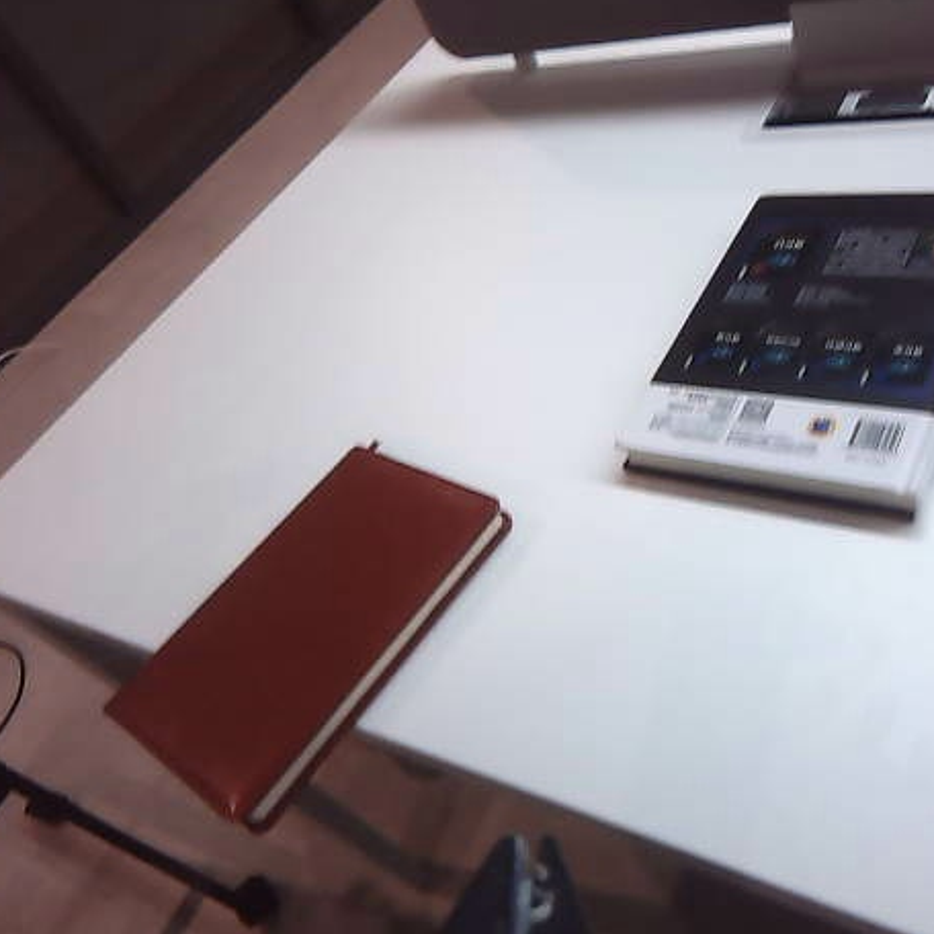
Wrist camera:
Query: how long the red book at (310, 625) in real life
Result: 21.5 cm
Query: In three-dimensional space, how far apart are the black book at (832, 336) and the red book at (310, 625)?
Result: 34.5 cm
